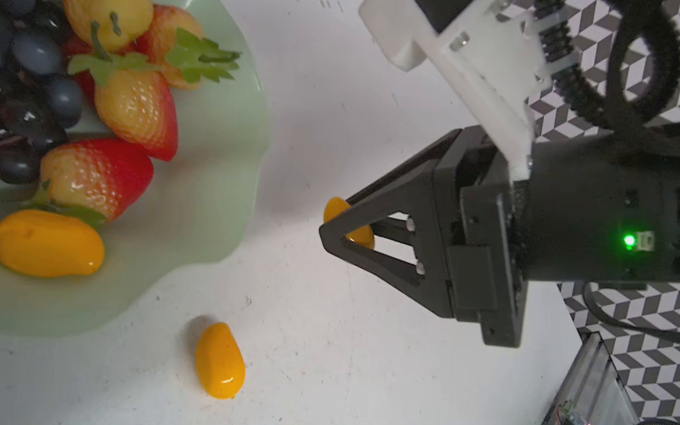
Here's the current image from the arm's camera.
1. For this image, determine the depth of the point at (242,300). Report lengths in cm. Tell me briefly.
Roughly 24.8 centimeters from the viewpoint.
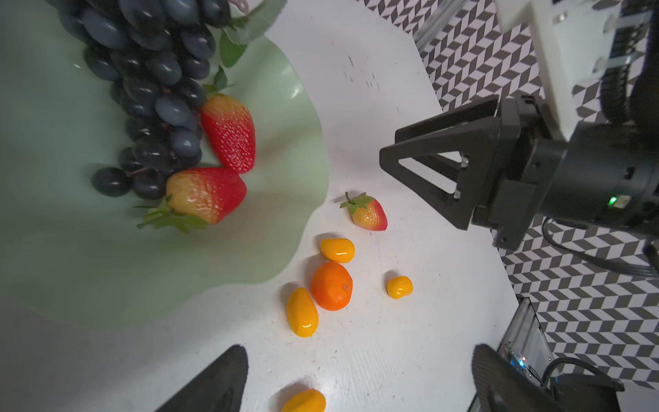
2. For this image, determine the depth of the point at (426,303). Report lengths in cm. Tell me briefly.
Roughly 32.9 centimeters from the viewpoint.
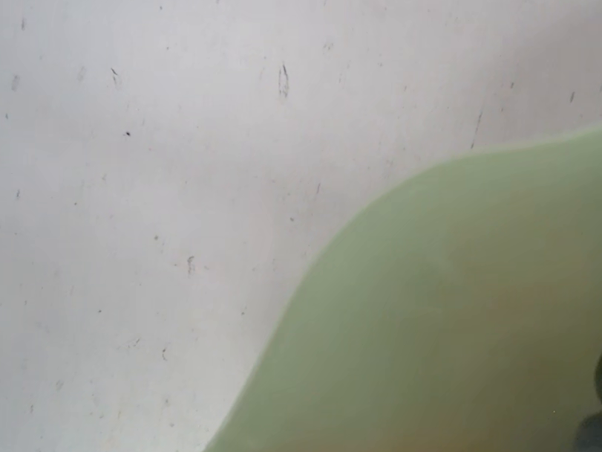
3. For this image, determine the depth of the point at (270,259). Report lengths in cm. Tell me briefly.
Roughly 15.8 centimeters from the viewpoint.
